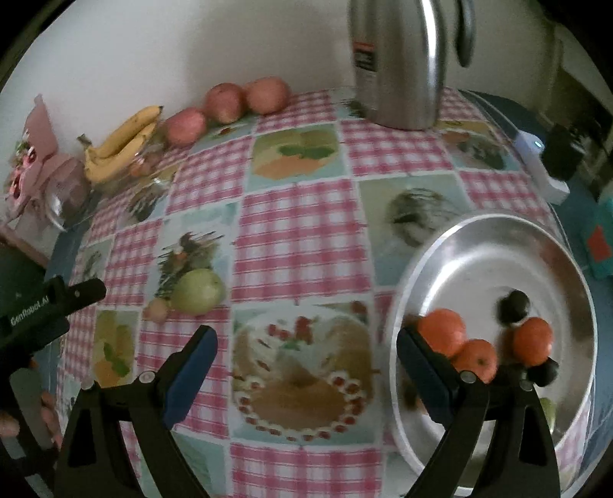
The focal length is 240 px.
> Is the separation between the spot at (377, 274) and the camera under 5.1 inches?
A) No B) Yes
A
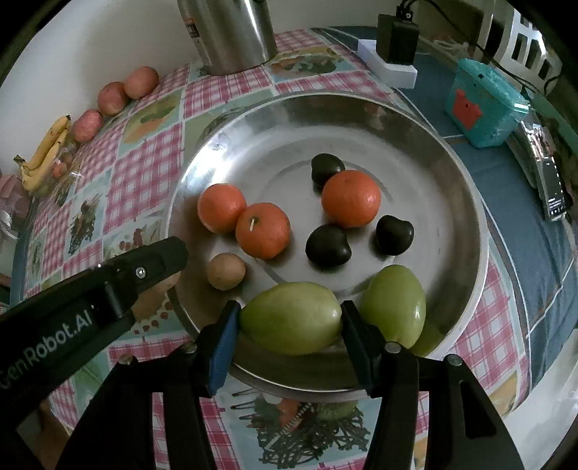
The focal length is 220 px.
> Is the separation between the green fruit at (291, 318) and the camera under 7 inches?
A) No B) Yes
B
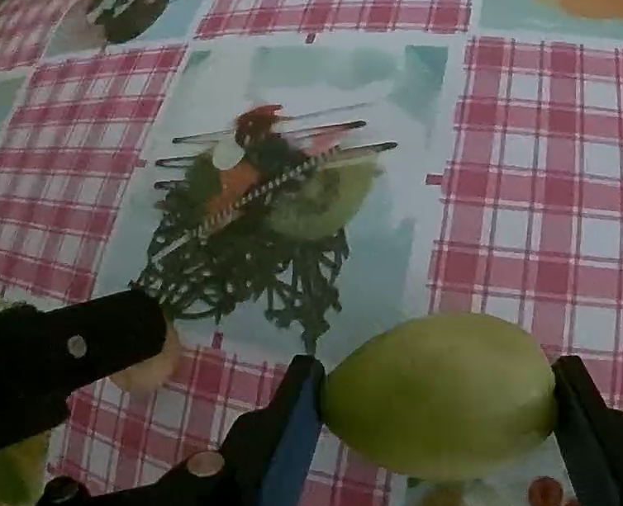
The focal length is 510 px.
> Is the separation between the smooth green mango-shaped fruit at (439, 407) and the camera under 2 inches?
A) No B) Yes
A
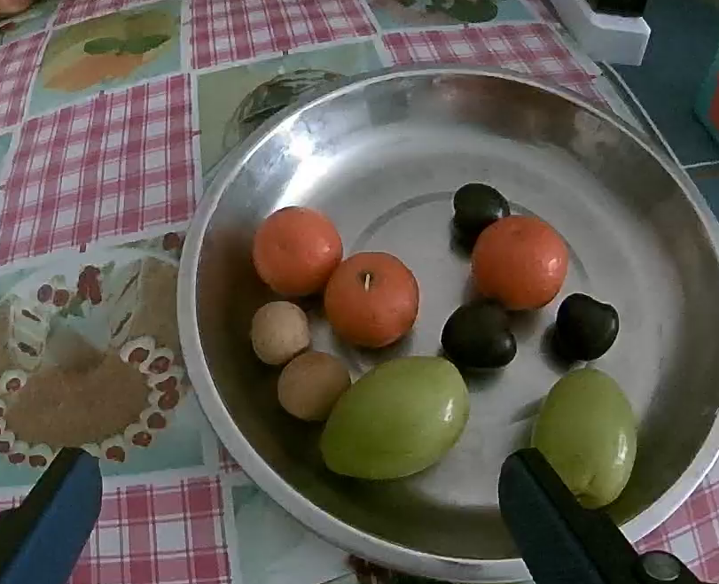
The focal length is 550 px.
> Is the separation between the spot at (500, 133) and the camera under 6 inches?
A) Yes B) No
B
